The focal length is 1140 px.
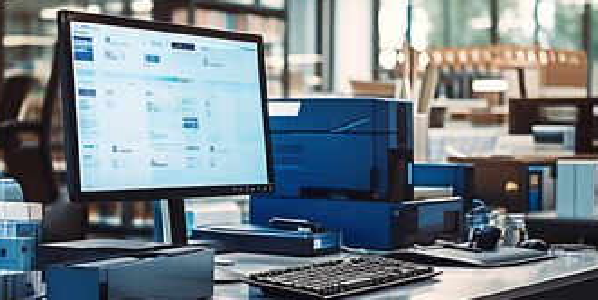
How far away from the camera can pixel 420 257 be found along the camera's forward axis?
2619mm

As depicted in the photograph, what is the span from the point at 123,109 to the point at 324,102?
97 centimetres

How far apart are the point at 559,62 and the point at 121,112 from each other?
5.61m

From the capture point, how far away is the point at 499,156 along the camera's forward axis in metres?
4.76

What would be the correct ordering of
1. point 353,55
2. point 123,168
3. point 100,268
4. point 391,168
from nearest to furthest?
point 100,268, point 123,168, point 391,168, point 353,55

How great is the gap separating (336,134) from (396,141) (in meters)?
0.15

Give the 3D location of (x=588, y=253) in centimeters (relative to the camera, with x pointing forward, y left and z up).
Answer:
(292, -73, -26)

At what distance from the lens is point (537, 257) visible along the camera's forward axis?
2717 millimetres

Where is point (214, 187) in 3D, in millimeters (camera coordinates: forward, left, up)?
(2294, 171, -75)

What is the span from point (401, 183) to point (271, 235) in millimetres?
388

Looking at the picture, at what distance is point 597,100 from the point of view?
5250 mm

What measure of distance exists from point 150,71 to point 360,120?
2.92ft

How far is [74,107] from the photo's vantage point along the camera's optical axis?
1.95 meters

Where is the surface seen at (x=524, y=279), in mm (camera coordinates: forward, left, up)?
(2357, -459, -264)

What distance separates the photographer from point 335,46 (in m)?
12.0

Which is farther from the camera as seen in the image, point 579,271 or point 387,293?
point 579,271

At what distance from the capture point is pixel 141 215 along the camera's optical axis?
1050cm

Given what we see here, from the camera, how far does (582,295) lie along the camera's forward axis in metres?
2.57

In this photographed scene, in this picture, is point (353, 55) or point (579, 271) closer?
point (579, 271)

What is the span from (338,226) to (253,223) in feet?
0.83

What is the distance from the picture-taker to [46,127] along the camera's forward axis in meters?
7.33

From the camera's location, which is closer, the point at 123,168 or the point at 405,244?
the point at 123,168

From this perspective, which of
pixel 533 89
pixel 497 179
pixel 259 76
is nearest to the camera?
pixel 259 76
